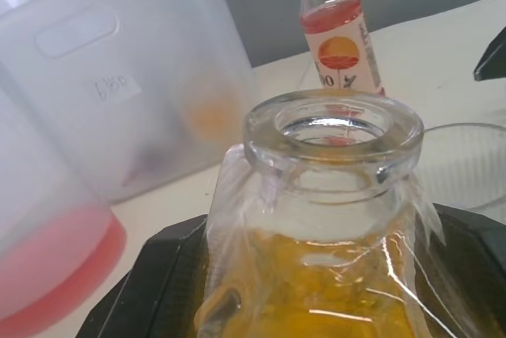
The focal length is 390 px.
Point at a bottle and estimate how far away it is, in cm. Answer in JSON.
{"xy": [331, 15], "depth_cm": 37.1}
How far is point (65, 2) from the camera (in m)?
0.35
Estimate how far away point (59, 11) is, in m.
0.36
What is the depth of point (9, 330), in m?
0.32
